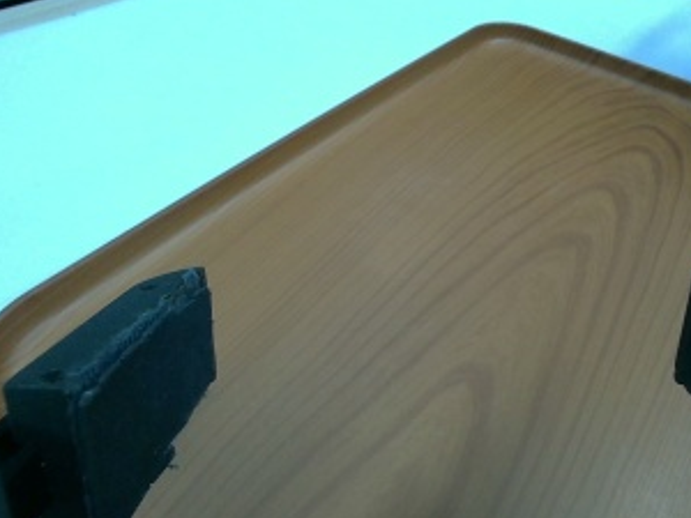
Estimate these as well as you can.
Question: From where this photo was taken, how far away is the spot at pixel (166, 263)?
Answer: 21.7 centimetres

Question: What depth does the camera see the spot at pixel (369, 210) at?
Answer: 23.7 centimetres

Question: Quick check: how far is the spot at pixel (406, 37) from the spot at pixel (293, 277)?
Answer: 24.1 centimetres

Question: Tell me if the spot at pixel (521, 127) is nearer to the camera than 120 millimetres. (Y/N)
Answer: N

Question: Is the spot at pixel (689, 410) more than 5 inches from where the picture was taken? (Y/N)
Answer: Y

